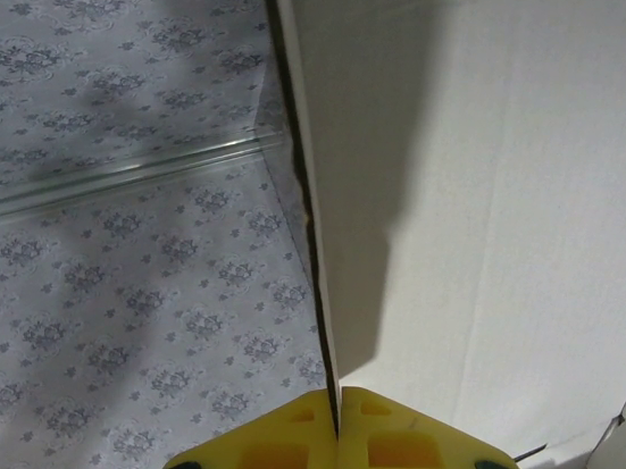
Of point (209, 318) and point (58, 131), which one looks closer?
point (58, 131)

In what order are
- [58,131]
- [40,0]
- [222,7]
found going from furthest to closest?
[58,131]
[222,7]
[40,0]

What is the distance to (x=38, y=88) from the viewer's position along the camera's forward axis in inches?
17.07

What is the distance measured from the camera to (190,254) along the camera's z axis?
655mm

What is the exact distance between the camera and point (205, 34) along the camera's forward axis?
439mm

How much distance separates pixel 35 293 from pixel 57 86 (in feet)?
0.976

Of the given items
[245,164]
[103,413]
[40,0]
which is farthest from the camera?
[245,164]

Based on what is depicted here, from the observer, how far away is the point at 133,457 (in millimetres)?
577

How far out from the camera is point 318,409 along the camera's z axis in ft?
0.266

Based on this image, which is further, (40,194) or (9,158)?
(40,194)

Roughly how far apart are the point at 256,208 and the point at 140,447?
1.204ft

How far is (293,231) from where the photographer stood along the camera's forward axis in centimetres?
65.4

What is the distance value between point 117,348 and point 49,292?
116 mm

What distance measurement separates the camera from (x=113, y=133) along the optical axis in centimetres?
55.7

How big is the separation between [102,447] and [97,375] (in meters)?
0.092

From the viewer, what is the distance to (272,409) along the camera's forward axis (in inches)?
24.79

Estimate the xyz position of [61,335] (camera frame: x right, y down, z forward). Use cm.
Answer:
(-33.1, 13.4, 59.4)

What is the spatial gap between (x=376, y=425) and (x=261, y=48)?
48.2 centimetres

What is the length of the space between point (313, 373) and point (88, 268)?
1.145 ft

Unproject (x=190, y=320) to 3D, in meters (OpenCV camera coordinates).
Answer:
(-0.173, 0.123, 0.634)

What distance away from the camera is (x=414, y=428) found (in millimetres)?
72

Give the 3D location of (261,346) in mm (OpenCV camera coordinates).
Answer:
(-74, 164, 647)

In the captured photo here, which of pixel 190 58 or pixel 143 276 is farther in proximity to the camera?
pixel 143 276
